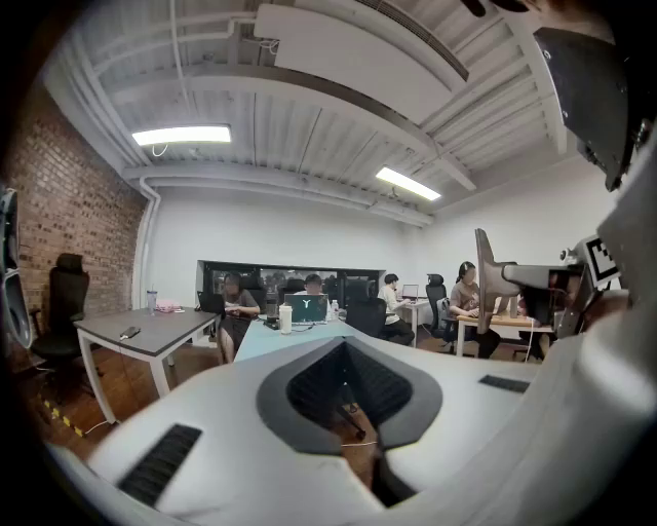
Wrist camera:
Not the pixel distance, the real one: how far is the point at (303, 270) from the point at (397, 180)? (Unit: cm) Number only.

197.5

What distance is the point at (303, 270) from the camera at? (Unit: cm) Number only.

262.2

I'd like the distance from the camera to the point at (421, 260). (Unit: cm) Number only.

307.1

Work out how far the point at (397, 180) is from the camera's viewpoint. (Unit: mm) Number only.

1662

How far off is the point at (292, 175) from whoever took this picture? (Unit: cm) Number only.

197.1

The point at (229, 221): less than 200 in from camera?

Yes

